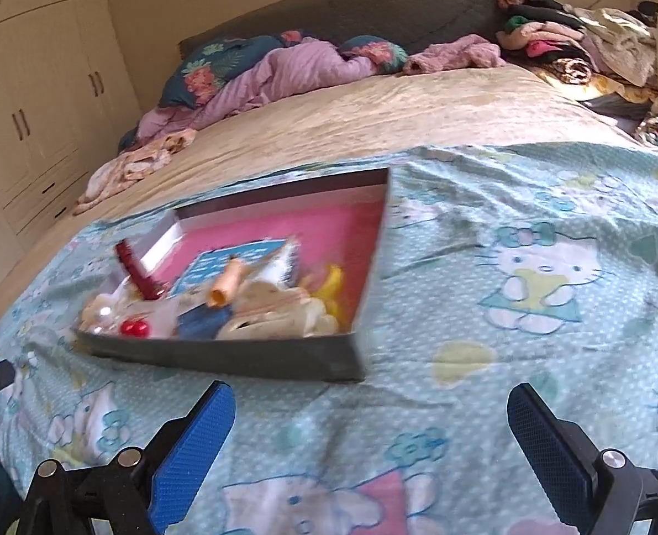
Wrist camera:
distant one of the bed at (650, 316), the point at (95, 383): The point at (95, 383).
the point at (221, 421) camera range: 99mm.
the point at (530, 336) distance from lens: 172mm.
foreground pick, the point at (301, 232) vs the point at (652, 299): The point at (652, 299).
